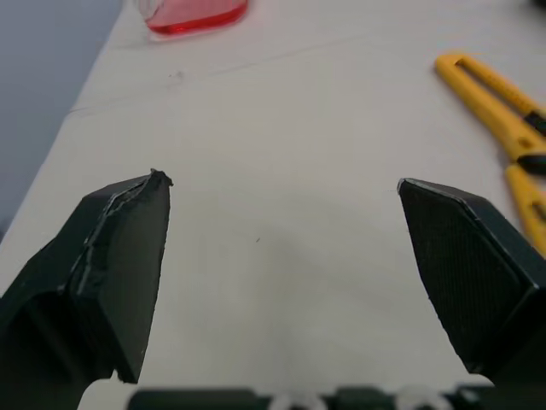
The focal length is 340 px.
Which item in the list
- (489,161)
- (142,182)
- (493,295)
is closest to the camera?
(493,295)

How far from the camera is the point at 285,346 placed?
13.2 cm

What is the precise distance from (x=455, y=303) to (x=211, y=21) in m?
0.47

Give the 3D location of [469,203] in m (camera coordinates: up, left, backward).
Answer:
(0.000, -0.041, -0.069)

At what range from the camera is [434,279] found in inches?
3.17

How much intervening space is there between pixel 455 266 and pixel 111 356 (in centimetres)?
7.1

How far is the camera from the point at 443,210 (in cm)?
7.6

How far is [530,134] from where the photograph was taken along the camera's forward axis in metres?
0.19

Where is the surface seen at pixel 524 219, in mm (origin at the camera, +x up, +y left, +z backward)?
(-8, -122, -161)

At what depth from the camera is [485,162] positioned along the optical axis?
0.19 meters

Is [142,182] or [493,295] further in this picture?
[142,182]

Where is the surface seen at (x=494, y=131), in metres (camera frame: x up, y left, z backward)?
(0.045, -0.139, -0.208)

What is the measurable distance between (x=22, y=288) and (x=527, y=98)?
26.9 cm

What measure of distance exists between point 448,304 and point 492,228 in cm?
2.1

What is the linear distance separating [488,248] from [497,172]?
0.502 ft

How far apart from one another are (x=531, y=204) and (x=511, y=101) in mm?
93

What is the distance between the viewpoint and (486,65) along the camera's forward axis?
263 millimetres

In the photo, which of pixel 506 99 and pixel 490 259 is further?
pixel 506 99

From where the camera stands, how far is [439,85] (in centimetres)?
26.0

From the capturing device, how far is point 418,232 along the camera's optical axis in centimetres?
8.9

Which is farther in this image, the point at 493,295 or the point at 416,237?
the point at 416,237

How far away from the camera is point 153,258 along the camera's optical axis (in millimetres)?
81

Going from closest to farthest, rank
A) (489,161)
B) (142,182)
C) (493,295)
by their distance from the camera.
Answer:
(493,295) < (142,182) < (489,161)
